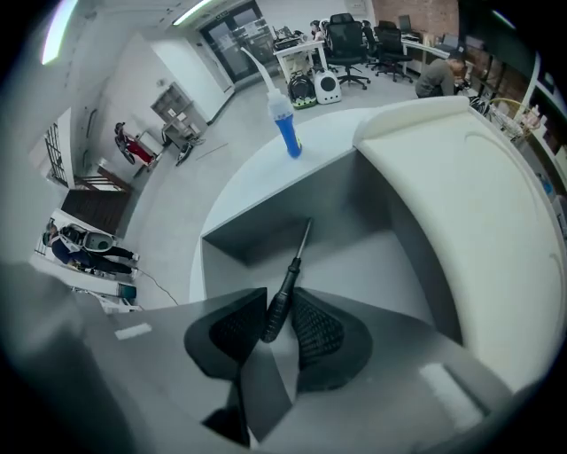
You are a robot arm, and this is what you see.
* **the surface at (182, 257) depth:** 1.20 m
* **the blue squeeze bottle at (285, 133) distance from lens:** 0.17 m
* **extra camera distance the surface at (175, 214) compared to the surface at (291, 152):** 1.36 m
